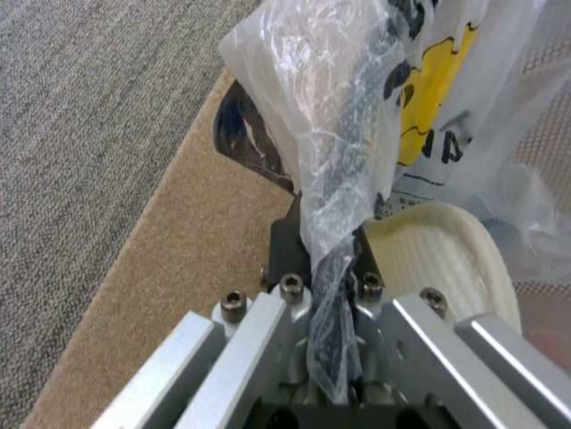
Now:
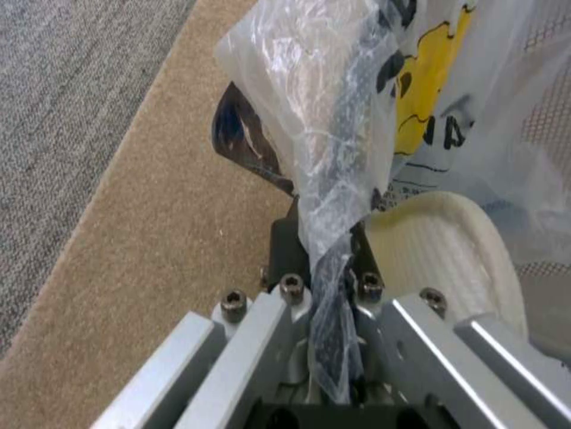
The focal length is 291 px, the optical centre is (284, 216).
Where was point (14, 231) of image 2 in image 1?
[86, 213]
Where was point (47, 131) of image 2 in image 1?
[116, 122]
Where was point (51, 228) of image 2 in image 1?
[118, 215]
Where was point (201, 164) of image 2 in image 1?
[256, 173]
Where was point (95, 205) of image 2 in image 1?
[157, 199]
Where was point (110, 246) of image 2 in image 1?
[170, 239]
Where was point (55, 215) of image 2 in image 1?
[121, 203]
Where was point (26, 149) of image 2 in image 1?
[98, 137]
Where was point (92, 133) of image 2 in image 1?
[156, 129]
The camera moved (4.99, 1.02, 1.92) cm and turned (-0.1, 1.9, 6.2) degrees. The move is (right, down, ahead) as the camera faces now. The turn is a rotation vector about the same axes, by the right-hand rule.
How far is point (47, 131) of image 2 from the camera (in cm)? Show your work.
Match in image 1: (116, 122)
Lens distortion: small, but non-square pixels can throw off triangulation
Depth by eye ≈ 35.6 cm
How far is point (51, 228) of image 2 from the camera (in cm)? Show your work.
Match in image 1: (118, 215)
Lens distortion: small
With the camera's turn undone = (118, 215) rotated by (0.1, -1.9, -6.2) degrees = (106, 233)
Shift in x = 106 − 51 = 55 px
Pixels from centre = 106 − 284 = -178 px
Depth = (focal length × move right − pixels from centre × move ahead) / shift = (291 × 4.99 − (-178) × 1.92) / 55 = (1452.09 − (-341.76)) / 55 = 1793.85 / 55 = 32.6 cm
